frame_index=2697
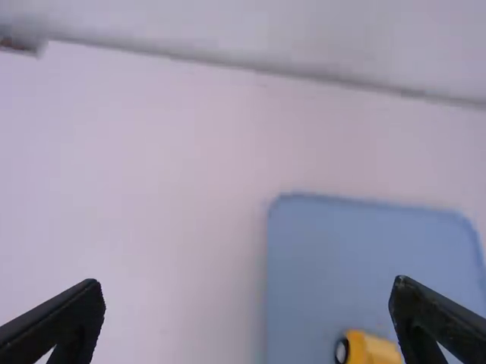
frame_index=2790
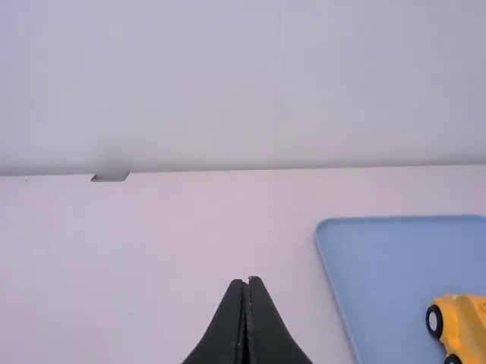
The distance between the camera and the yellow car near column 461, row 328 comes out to 25.2 centimetres.
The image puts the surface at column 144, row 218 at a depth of 45.1 centimetres.
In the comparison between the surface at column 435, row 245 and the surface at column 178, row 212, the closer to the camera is the surface at column 435, row 245.
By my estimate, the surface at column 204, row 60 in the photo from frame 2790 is 50.0 centimetres from the camera.
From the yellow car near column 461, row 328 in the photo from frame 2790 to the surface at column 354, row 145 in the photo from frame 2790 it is 39.0 centimetres.
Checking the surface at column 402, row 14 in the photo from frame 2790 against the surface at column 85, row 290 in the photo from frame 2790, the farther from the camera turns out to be the surface at column 402, row 14 in the photo from frame 2790.
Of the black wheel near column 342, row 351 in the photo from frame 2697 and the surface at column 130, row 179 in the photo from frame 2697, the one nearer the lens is the black wheel near column 342, row 351 in the photo from frame 2697.
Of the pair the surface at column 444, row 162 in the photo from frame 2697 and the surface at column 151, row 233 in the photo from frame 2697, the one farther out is the surface at column 444, row 162 in the photo from frame 2697.
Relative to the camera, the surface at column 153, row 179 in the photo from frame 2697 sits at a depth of 36.0 centimetres.
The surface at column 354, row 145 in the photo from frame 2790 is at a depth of 58.4 centimetres.
